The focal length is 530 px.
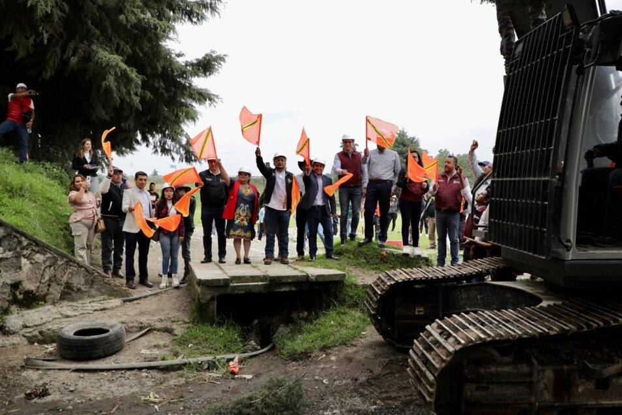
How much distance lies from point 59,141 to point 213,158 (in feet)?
26.3

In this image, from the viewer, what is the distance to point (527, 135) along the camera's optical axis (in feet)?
14.2

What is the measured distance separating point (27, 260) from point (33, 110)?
645 cm

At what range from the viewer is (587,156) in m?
4.62

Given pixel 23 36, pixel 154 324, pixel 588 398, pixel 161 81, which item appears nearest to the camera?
pixel 588 398

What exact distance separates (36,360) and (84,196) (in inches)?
160

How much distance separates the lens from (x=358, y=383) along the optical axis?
215 inches

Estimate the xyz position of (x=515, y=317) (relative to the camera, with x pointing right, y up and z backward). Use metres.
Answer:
(1.56, -0.84, -3.98)

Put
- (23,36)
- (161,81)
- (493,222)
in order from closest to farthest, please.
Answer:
(493,222)
(23,36)
(161,81)

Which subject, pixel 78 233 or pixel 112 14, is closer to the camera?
pixel 78 233

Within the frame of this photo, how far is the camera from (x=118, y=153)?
54.3ft

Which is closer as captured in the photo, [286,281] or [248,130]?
[286,281]

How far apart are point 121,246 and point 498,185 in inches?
302

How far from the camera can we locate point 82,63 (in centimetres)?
1318

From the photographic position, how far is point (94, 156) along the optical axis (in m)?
14.2

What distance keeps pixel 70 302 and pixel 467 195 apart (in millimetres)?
7054

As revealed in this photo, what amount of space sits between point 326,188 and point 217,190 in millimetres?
1997

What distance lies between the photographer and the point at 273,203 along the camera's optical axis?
9.26 m

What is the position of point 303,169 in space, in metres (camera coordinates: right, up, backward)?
(-0.13, 0.71, -9.74)

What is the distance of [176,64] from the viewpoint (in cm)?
1505

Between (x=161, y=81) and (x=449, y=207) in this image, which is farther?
(x=161, y=81)

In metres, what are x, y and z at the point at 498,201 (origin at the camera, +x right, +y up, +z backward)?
(1.73, 0.06, -4.81)

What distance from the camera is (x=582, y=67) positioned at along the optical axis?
12.2 ft
